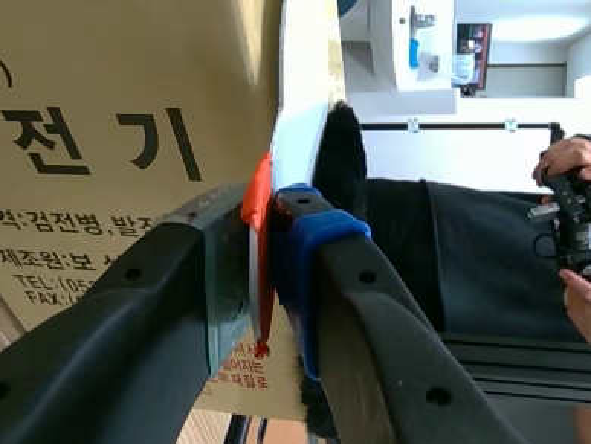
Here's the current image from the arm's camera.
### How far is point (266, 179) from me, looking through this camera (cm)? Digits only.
10.7

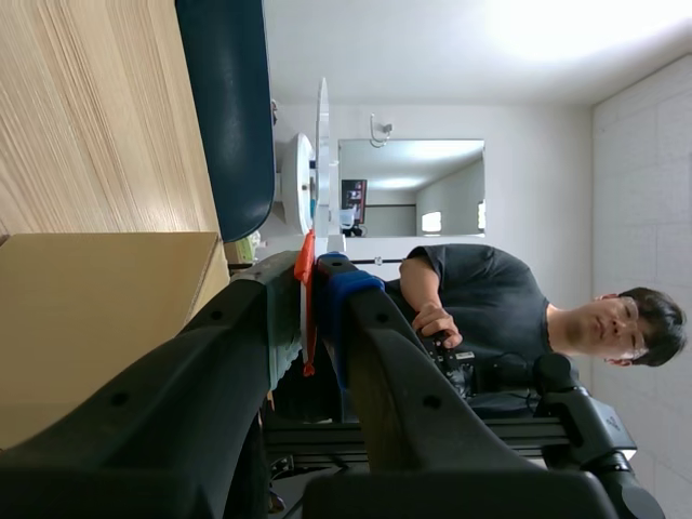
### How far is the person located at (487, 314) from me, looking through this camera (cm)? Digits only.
106.2

